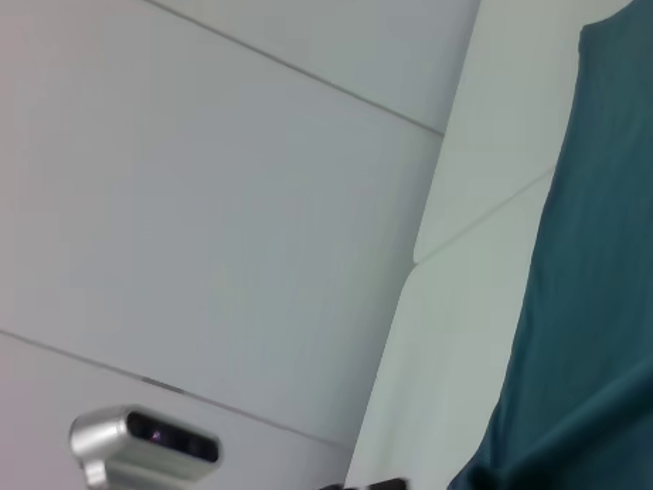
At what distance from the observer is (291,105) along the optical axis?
1.02m

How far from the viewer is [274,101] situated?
1018 millimetres

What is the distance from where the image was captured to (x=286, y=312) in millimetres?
968

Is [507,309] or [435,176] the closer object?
[507,309]

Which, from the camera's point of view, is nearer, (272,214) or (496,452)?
(496,452)

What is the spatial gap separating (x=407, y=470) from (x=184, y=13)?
0.58 metres

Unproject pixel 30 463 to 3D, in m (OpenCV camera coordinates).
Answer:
(-0.289, 0.215, 0.865)

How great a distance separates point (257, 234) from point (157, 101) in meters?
0.18

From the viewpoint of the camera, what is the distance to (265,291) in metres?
0.97

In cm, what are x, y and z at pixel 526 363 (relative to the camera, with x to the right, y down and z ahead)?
(13.4, 8.0, 56.9)

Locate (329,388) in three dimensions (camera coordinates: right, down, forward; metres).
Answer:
(0.003, 0.162, 0.961)

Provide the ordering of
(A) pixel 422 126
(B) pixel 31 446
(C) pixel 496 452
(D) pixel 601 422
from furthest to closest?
1. (A) pixel 422 126
2. (B) pixel 31 446
3. (C) pixel 496 452
4. (D) pixel 601 422

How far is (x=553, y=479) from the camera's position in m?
0.47

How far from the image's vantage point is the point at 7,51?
3.103 ft

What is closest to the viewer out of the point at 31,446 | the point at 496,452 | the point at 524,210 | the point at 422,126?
the point at 496,452

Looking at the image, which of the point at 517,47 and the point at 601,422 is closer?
the point at 601,422

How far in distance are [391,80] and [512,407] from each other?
1.947ft

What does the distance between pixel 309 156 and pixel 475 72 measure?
219 millimetres

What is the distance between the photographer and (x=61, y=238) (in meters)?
0.92

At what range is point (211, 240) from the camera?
96.2cm

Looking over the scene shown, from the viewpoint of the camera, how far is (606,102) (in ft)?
1.96

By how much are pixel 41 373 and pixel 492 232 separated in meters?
0.47

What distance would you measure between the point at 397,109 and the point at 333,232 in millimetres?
182
